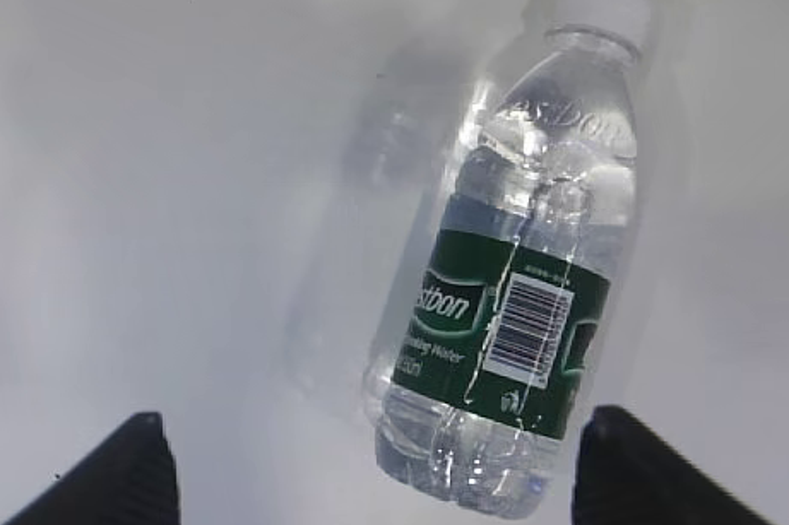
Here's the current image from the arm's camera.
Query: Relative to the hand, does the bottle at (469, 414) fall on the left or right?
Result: Confirmed: right.
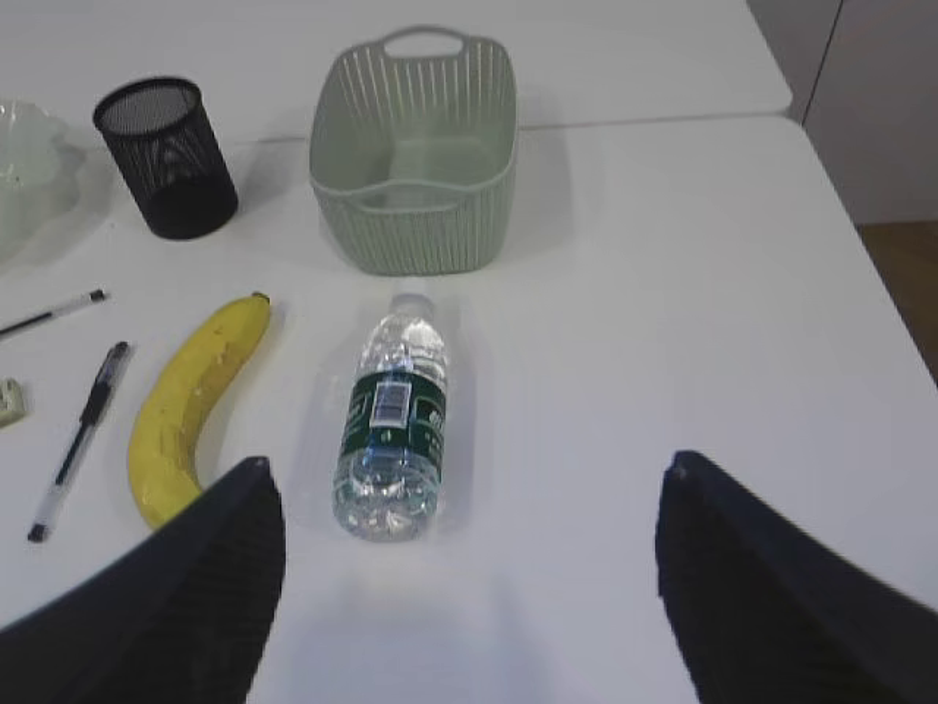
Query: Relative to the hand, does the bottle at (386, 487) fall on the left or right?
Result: Confirmed: left.
